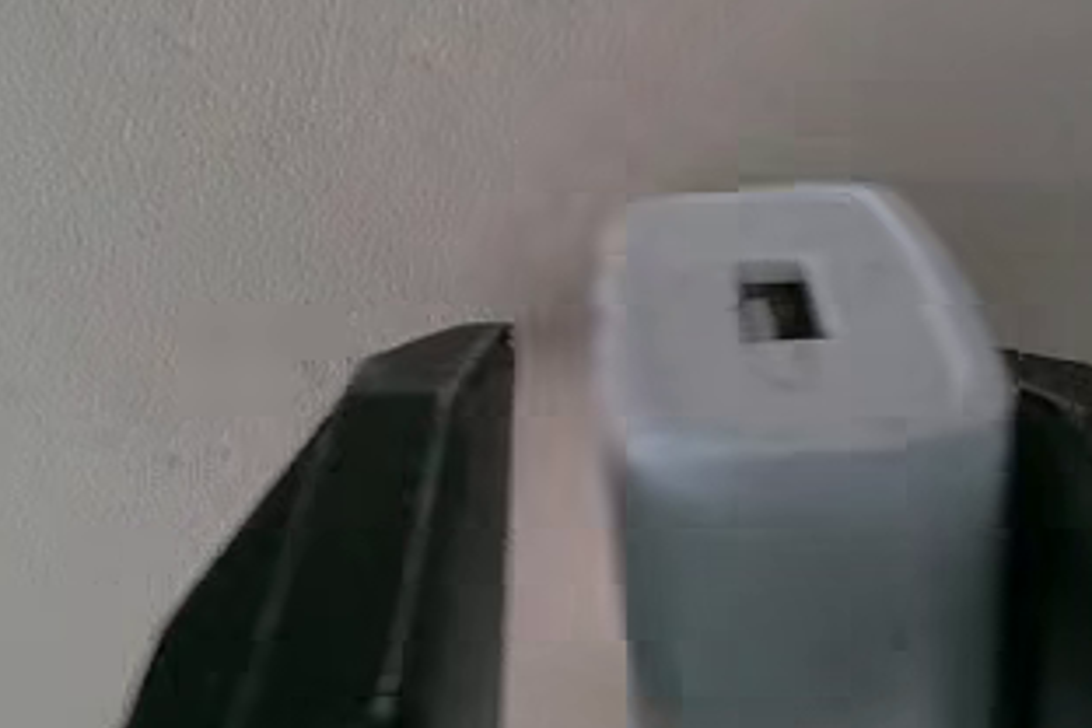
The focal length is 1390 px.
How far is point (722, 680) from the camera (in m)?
0.080
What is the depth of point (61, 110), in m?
0.105
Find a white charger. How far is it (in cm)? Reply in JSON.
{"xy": [796, 530], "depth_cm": 7.6}
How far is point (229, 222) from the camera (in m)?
0.109
